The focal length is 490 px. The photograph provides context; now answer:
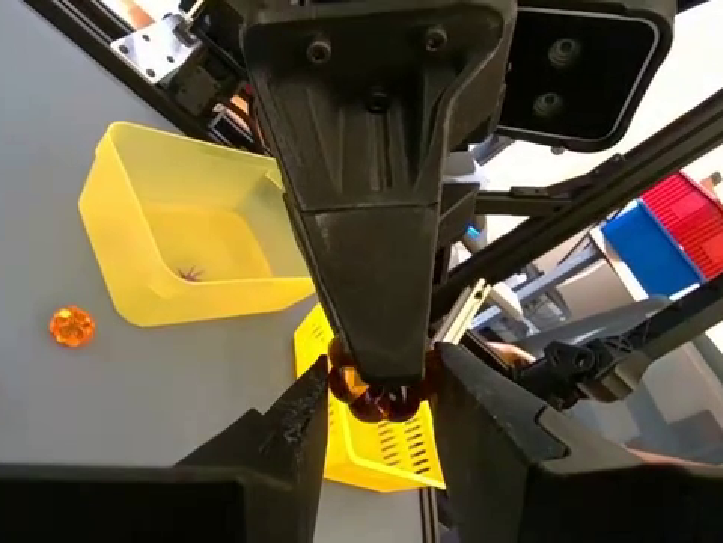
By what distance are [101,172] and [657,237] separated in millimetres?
2320

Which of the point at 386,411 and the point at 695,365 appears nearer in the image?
the point at 386,411

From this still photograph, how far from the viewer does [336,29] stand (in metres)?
0.098

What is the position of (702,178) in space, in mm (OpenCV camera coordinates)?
(1491, -406, 2255)

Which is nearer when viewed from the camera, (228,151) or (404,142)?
(404,142)

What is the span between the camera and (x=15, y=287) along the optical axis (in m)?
0.258

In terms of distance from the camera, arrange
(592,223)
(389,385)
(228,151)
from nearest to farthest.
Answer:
(389,385) < (228,151) < (592,223)

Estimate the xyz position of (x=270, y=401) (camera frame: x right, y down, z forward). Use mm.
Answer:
(-67, 96, 353)

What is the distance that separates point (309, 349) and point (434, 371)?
313mm

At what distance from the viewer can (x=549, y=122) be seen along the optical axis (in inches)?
6.28

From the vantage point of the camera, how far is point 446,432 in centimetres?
9.0

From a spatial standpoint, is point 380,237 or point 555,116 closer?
point 380,237

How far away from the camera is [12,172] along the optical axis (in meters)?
0.297

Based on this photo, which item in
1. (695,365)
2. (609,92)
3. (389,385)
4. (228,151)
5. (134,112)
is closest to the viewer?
(389,385)

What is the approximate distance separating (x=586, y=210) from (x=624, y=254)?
1931 mm

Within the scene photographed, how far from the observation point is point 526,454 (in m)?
0.063

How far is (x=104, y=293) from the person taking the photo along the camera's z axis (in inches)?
11.90

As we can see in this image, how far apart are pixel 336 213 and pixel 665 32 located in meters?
0.105

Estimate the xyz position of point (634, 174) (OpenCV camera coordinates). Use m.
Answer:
(0.263, -0.094, 0.492)

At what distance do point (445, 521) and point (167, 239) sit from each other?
13.65 inches

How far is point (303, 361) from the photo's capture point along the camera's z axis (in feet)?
1.319

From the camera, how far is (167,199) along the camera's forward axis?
38.4 centimetres

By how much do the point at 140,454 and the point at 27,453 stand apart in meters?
0.058
